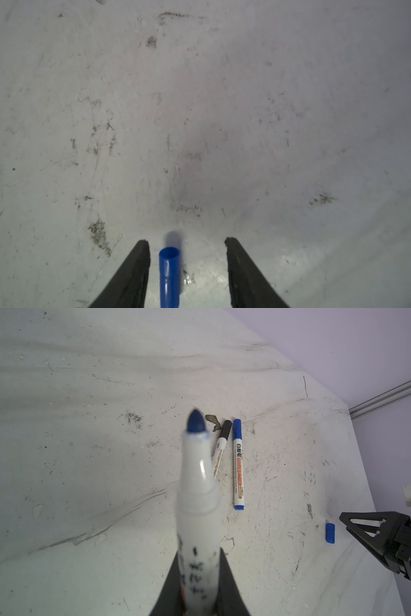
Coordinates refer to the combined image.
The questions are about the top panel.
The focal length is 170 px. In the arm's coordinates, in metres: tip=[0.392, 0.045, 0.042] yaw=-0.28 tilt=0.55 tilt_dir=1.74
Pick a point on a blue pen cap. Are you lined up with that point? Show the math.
Blue pen cap: at (169, 274)
Going straight down, the gripper lands at: (192, 228)
Gap right in the picture ≈ -0.013 m
Gap up in the picture ≈ -0.024 m
Picture right, in the arm's axes = (cos(yaw), sin(yaw)) = (cos(-0.28), sin(-0.28)) = (0.961, -0.276)
Picture up, in the arm's axes = (-sin(yaw), cos(yaw)) = (0.276, 0.961)
Move = gap right × picture right + gap up × picture up = -0.013 × (0.961, -0.276) + (-0.024) × (0.276, 0.961) = (-0.019, -0.019) m
Goal = tip + move = (0.392, 0.045) + (-0.019, -0.019) = (0.373, 0.026) m
Distance to move = √((-0.019)² + (-0.019)²) = 0.027 m
Lined up (within 0.02 m)? 0.027 ≥ 0.02, so no
